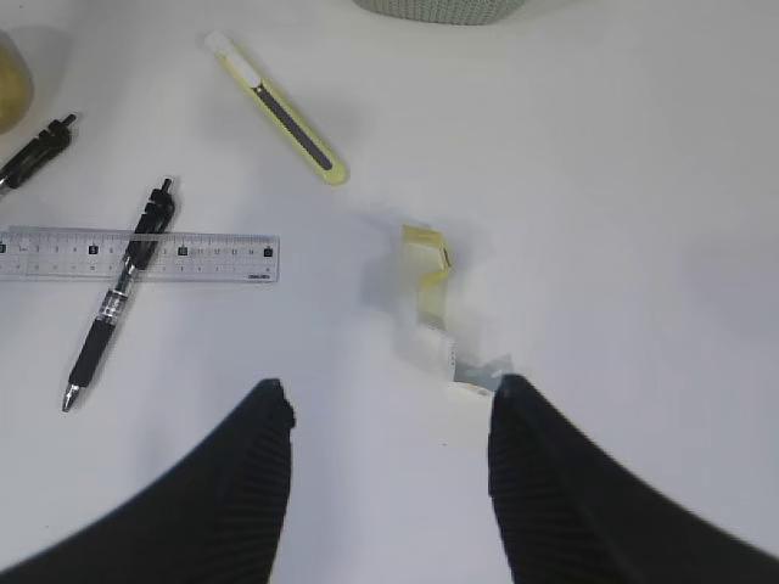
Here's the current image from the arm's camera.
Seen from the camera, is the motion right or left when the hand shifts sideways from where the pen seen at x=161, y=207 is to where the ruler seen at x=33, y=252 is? Left.
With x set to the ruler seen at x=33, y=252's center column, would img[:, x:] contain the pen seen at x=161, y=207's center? Yes.
